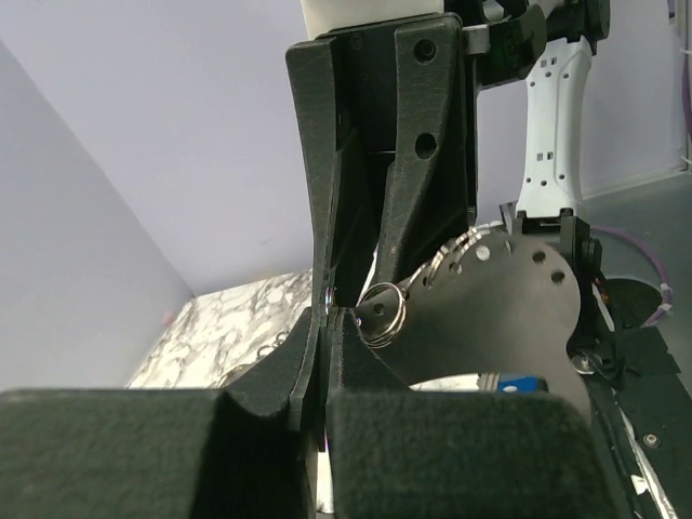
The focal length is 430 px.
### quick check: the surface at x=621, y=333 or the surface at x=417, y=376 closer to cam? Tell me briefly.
The surface at x=417, y=376.

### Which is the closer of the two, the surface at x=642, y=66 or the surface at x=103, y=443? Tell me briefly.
The nearer one is the surface at x=103, y=443.

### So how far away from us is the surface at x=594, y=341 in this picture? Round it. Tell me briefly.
Its depth is about 19 inches.

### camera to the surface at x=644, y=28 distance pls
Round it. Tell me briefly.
The depth is 23 inches.

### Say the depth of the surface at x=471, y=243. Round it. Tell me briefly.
5 inches or so.

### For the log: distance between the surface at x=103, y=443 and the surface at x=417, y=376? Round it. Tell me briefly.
About 5 inches, straight-line.

